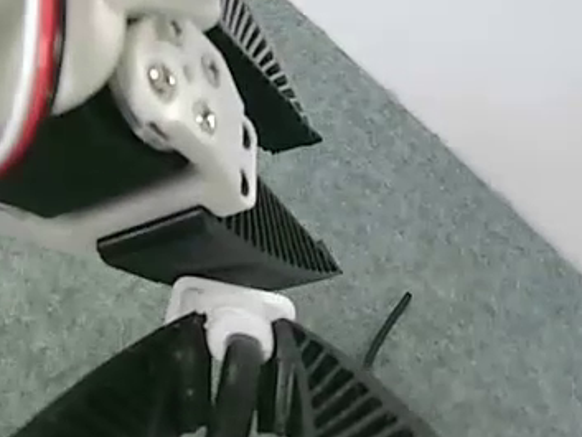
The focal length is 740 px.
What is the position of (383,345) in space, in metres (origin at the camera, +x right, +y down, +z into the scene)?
(0.057, 0.079, 0.464)

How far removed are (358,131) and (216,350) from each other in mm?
438

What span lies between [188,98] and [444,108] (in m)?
0.492

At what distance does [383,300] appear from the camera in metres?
0.481

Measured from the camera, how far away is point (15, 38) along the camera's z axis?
4.07 inches

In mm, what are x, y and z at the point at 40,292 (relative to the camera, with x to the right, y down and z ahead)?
(-132, 39, 394)

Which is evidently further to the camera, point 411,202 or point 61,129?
point 411,202

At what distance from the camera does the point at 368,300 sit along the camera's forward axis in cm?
47.6

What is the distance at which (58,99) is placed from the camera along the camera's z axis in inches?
4.07

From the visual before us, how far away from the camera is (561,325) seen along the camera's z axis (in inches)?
20.89

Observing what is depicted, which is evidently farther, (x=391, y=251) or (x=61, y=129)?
(x=391, y=251)

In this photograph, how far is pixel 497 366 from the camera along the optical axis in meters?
0.490

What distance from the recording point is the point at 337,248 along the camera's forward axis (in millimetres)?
487

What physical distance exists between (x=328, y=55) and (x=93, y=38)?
487mm

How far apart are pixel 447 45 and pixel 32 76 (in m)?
0.489

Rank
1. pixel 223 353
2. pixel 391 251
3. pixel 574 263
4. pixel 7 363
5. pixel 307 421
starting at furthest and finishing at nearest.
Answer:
pixel 574 263, pixel 391 251, pixel 7 363, pixel 223 353, pixel 307 421

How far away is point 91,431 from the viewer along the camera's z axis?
95mm
